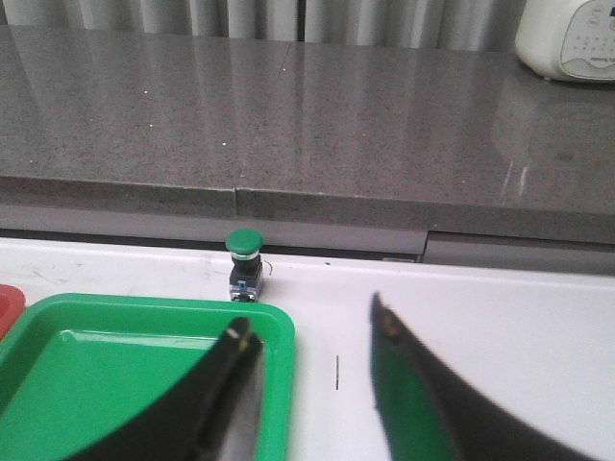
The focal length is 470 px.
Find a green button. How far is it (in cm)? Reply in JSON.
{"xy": [244, 242], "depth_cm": 48.2}
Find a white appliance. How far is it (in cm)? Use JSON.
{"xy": [564, 40], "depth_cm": 79.3}
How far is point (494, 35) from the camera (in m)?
1.06
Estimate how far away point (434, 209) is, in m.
0.53
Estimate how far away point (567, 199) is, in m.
0.54
